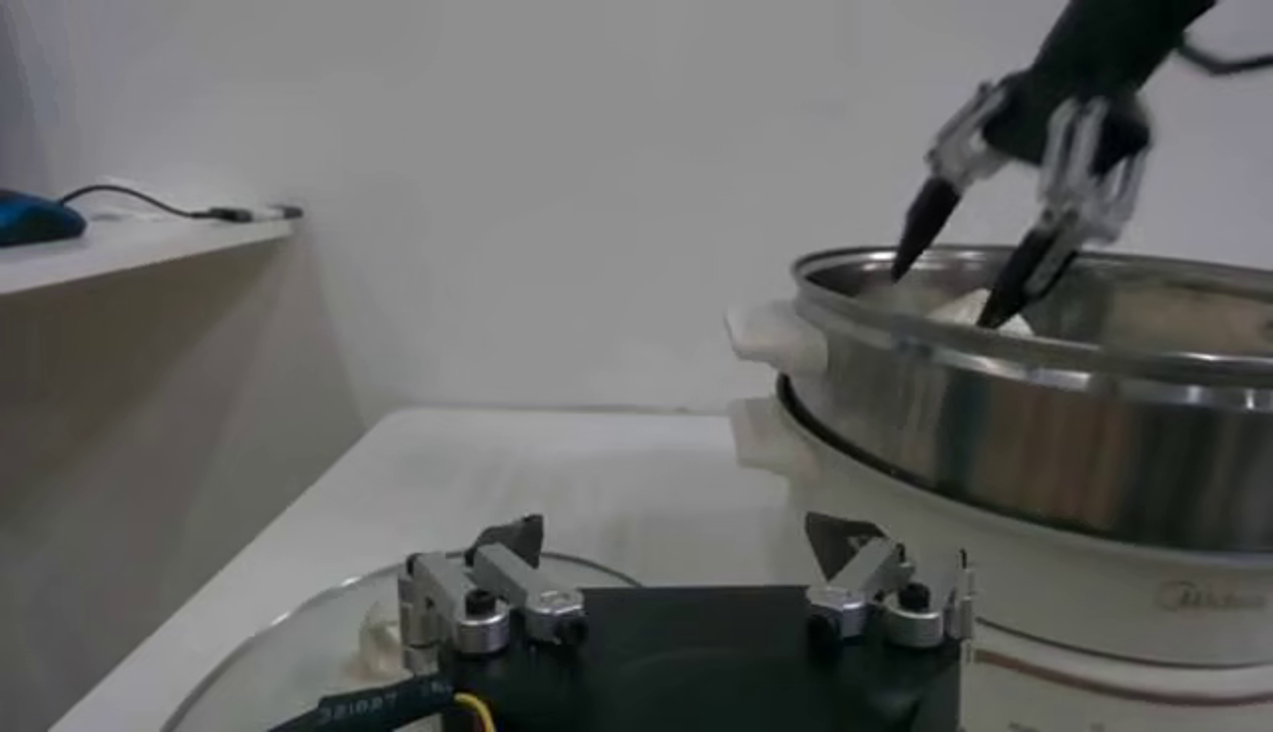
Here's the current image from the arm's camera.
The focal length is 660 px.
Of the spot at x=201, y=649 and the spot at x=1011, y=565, the spot at x=201, y=649 is lower.
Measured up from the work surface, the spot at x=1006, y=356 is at 8.4 in.
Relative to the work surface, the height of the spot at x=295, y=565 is 0.0 in.
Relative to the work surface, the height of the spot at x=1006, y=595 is 4.3 in.
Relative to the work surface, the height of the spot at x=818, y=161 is 10.6 in.
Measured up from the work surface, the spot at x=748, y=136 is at 11.5 in.
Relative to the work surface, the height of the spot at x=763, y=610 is 7.5 in.
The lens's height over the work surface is 11.3 in.
